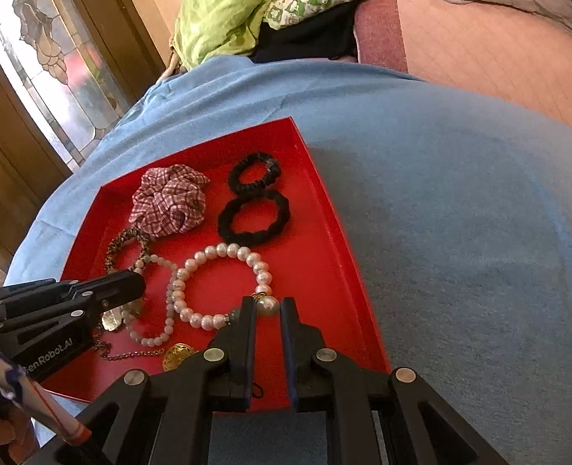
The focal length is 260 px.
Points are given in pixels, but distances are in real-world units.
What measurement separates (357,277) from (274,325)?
0.057 metres

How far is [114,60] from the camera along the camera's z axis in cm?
68.4

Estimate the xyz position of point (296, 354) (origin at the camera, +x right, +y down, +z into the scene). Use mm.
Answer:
(4, 41, 80)

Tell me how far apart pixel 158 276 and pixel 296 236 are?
0.114 m

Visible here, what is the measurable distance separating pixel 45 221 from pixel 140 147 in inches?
9.37

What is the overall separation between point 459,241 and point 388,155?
0.111 meters

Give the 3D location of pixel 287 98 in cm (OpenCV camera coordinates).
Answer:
(0.6, -19.9, 34.8)

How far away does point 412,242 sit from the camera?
0.162 m

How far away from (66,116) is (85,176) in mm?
577

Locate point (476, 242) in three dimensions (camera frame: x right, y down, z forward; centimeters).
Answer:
(13.6, 0.6, 14.7)

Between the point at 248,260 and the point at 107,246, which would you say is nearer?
the point at 248,260

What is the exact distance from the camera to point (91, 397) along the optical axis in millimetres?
123

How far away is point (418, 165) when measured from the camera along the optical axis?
0.208 m

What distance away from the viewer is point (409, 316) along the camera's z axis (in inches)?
5.20

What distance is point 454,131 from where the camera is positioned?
23.1cm

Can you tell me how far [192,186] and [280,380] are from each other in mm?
163

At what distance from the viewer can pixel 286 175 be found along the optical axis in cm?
23.2

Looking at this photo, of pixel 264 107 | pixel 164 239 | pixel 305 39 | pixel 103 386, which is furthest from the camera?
pixel 305 39

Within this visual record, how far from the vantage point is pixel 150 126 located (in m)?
0.393

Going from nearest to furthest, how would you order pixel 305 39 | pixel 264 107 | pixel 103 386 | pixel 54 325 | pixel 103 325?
pixel 54 325 → pixel 103 386 → pixel 103 325 → pixel 264 107 → pixel 305 39

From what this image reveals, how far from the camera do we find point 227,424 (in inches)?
4.41

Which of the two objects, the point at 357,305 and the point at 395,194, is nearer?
the point at 357,305
